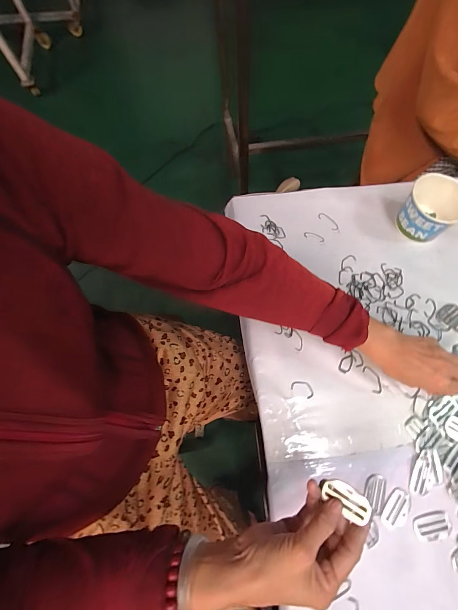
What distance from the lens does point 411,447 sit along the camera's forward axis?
38.9cm

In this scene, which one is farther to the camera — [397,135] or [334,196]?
[397,135]

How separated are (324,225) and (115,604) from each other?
0.547 metres

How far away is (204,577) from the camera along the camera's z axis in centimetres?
25.6

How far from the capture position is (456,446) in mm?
380

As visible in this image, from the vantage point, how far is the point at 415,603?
329 millimetres

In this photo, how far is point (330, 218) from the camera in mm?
525

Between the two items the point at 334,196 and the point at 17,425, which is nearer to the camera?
the point at 17,425

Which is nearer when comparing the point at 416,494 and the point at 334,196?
the point at 416,494

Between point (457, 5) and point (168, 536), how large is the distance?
0.775 metres

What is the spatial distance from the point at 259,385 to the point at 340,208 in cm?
34.9

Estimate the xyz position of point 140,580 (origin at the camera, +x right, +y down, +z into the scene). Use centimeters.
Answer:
(-7.3, 23.7, 26.1)

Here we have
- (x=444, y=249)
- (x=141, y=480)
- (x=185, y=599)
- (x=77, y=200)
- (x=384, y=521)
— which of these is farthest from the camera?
(x=444, y=249)

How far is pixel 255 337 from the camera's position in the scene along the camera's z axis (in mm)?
468

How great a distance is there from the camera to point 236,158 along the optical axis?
119.3 cm

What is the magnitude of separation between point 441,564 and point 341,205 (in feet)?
1.793

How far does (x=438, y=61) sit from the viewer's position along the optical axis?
1.404 ft

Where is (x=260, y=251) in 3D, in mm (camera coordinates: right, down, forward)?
(38, -58, 316)

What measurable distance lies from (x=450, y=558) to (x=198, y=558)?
32.7cm

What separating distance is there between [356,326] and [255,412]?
608 mm

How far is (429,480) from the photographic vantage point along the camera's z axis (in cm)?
36.8

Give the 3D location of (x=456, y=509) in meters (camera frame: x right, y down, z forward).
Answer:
(0.302, 0.269, 0.358)

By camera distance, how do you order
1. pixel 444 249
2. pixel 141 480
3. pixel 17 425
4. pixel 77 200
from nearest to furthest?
pixel 77 200 < pixel 17 425 < pixel 141 480 < pixel 444 249
